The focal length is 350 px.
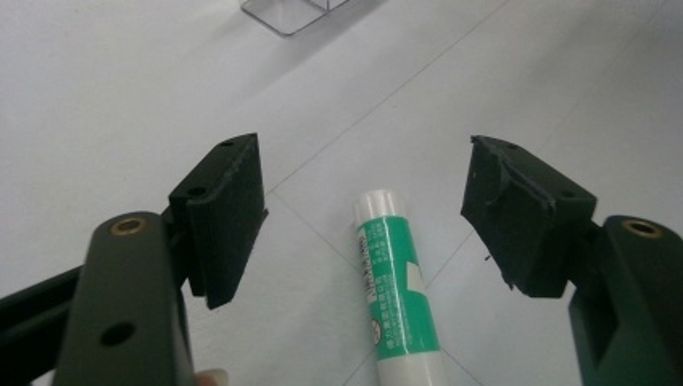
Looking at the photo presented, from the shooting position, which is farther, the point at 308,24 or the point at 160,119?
the point at 308,24

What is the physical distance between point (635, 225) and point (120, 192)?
0.708 feet

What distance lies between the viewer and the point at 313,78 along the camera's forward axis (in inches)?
9.23

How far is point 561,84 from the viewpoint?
0.770 feet

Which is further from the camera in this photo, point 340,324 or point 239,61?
point 239,61

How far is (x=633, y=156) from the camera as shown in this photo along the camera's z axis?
8.07 inches

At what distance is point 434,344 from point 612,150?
0.17 m

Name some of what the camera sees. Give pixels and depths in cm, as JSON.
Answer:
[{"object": "green glue stick", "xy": [395, 282], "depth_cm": 14.1}]

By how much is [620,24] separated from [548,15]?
0.05 m

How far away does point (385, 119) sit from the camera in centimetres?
21.6

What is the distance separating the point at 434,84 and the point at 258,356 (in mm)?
192

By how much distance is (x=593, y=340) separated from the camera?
0.07m

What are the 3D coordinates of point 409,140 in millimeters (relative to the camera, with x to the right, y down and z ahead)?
(41, -31, 208)

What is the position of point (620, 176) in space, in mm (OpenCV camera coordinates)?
(160, -10, 198)

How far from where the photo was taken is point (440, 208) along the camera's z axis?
186 millimetres

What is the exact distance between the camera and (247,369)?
146 millimetres

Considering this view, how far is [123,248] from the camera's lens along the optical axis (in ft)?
0.22

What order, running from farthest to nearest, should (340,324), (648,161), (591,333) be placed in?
(648,161) > (340,324) > (591,333)
